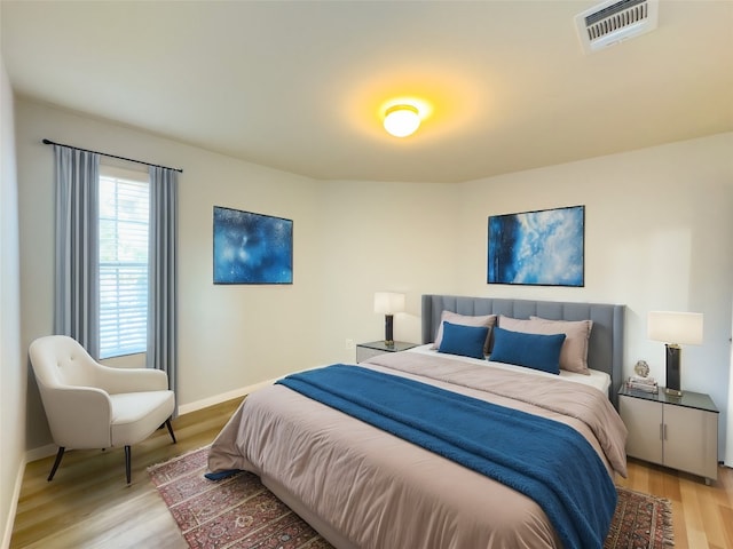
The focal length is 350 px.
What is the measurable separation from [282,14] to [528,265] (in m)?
3.20

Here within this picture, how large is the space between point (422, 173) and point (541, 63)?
2.17m

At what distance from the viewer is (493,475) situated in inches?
54.6

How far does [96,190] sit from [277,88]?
1.77 metres

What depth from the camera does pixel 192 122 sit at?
111 inches

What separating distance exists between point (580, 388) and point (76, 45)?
12.1ft

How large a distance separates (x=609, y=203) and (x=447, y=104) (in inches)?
78.1

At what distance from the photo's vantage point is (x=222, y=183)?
12.1 ft

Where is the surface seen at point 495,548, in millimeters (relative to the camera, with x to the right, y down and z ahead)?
(431, 919, 1165)

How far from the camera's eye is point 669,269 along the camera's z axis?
294 centimetres

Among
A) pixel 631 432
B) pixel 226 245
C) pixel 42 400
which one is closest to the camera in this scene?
pixel 42 400

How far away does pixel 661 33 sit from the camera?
5.41 ft

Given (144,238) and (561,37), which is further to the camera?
(144,238)

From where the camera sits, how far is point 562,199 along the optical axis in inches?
138

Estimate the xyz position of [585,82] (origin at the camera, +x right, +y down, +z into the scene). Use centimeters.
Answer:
(131, -115, 208)

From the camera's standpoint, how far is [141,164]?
3068 millimetres

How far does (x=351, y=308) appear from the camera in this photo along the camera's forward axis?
4617mm

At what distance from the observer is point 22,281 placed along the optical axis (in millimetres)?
2482

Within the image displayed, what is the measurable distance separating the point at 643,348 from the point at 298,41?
11.7ft

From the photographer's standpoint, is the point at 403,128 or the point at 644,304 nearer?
the point at 403,128

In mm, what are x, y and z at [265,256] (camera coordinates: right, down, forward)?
(-1194, -209, 4098)

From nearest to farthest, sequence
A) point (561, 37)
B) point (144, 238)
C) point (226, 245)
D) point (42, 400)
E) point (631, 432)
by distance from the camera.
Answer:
point (561, 37), point (42, 400), point (631, 432), point (144, 238), point (226, 245)
